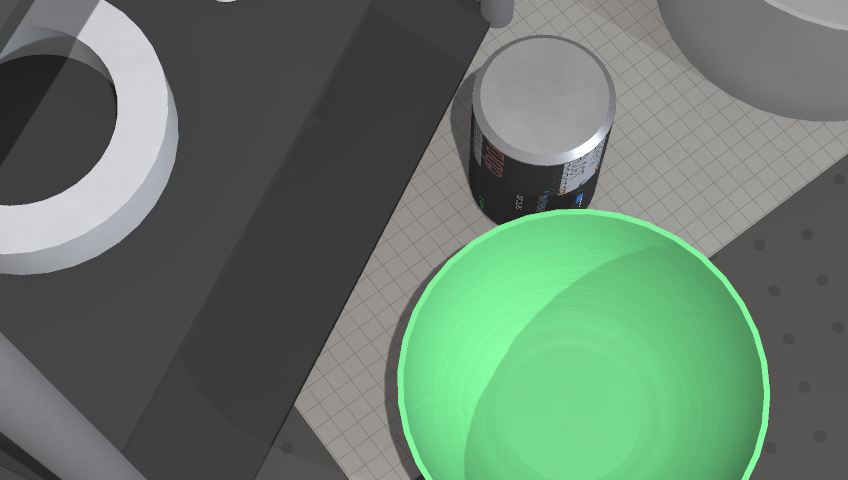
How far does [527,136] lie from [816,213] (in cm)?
20.5

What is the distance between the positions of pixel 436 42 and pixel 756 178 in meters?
0.205

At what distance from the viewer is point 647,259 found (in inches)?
30.87

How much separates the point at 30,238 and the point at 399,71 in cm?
36.3

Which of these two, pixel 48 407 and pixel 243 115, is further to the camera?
pixel 243 115

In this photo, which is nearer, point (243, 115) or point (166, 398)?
point (243, 115)

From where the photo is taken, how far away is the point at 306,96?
0.592m

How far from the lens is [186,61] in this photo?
1.963ft

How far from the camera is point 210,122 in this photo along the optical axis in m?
0.589

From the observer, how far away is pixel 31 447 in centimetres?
44.1

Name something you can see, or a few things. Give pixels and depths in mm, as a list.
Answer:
- bowl (582, 358): 811 mm

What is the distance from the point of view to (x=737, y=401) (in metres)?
0.760

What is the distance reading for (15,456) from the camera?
2.603ft

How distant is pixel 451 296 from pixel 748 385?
16.0cm

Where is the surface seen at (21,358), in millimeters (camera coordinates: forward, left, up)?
(398, 109, -32)

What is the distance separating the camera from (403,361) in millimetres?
741

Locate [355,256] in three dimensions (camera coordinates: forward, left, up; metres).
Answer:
(0.831, 0.039, -0.009)

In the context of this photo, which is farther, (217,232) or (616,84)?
(616,84)
